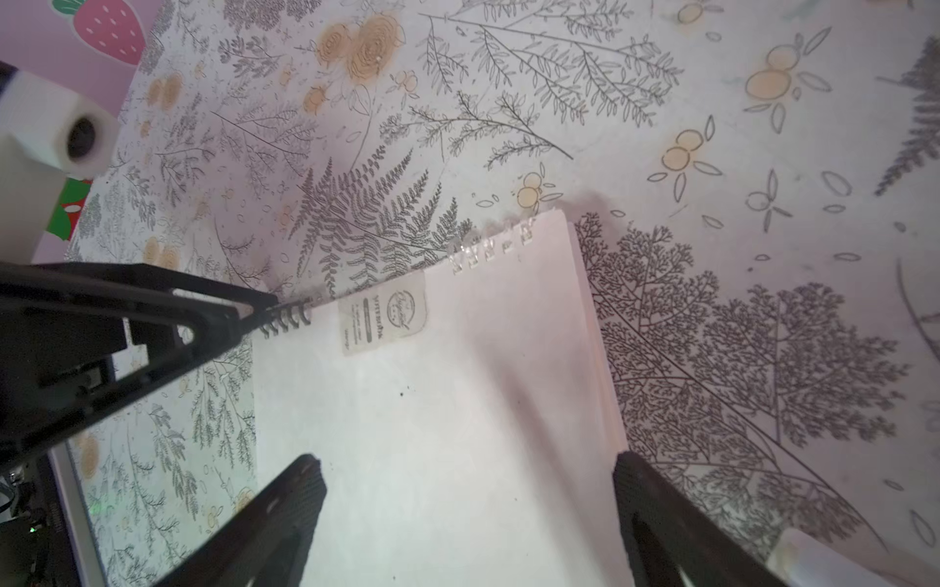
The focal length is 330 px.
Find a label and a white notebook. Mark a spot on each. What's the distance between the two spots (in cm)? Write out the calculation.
Label: pixel (383, 314), depth ≈ 18.4 cm
White notebook: pixel (458, 424), depth ≈ 15.1 cm
Offset across the image ≈ 6.2 cm
Depth offset = 18.4 - 15.1 = 3.3 cm
Total distance = sqrt(offset across the image^2 + depth offset^2) = sqrt(6.2^2 + 3.3^2) = 7.0 cm
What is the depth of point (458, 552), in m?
0.14
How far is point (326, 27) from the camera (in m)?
0.24
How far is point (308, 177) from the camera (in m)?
0.23
